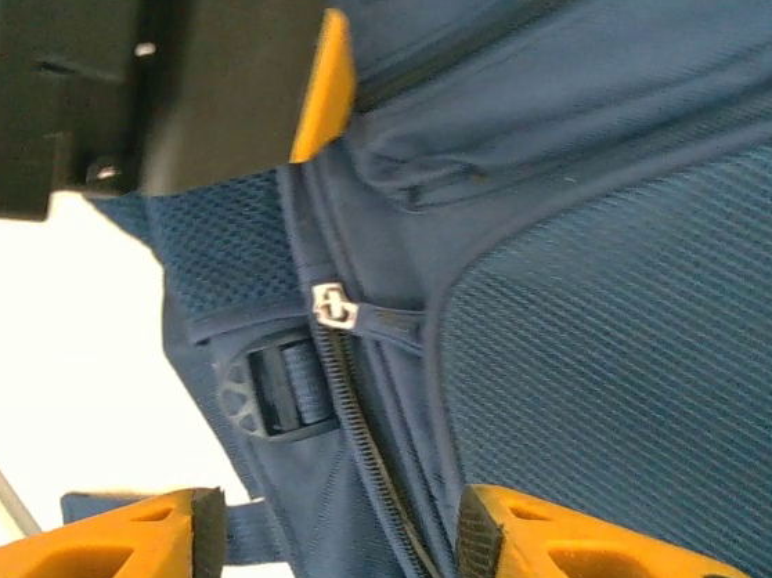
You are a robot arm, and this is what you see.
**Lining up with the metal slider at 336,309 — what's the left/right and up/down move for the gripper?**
left 0.3 cm and up 0.8 cm

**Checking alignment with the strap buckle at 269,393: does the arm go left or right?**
left

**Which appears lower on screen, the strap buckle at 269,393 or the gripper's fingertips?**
the gripper's fingertips

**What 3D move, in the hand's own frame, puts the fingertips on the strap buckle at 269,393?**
left 2.4 cm, down 2.3 cm and forward 7.3 cm

